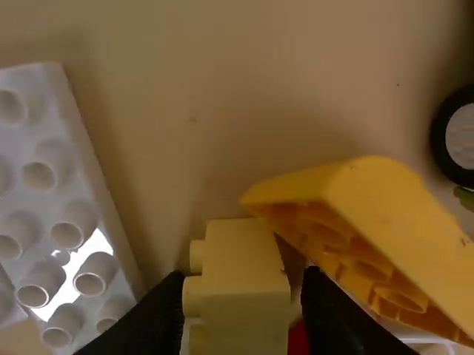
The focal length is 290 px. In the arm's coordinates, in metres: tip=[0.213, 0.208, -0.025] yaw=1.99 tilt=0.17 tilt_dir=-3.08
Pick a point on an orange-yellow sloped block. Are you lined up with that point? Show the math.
Orange-yellow sloped block: pixel (399, 228)
Going straight down, the gripper lands at: (244, 285)
Error right in the image ≈ 0.033 m
Error up in the image ≈ 0.032 m
Image right, in the arm's axes = (cos(yaw), sin(yaw)) = (cos(1.99), sin(1.99)) = (-0.407, 0.913)
Image up, in the arm's axes = (-sin(yaw), cos(yaw)) = (-0.913, -0.407)
Move = error right × image right + error up × image up = 0.033 × (-0.407, 0.913) + 0.032 × (-0.913, -0.407) = (-0.043, 0.017) m
New position = tip + move = (0.213, 0.208) + (-0.043, 0.017) = (0.170, 0.225) m
Length of the move = √((-0.043)² + 0.017²) = 0.046 m
Lined up (within 0.02 m)? 0.046 ≥ 0.02, so no
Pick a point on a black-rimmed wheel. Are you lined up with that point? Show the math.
Black-rimmed wheel: pixel (461, 137)
Going straight down, the gripper lands at: (244, 285)
Error right in the image ≈ 0.061 m
Error up in the image ≈ 0.048 m
Image right, in the arm's axes = (cos(yaw), sin(yaw)) = (cos(1.99), sin(1.99)) = (-0.407, 0.913)
Image up, in the arm's axes = (-sin(yaw), cos(yaw)) = (-0.913, -0.407)
Move = error right × image right + error up × image up = 0.061 × (-0.407, 0.913) + 0.048 × (-0.913, -0.407) = (-0.069, 0.036) m
New position = tip + move = (0.213, 0.208) + (-0.069, 0.036) = (0.144, 0.244) m
Length of the move = √((-0.069)² + 0.036²) = 0.078 m
Lined up (within 0.02 m)? 0.078 ≥ 0.02, so no
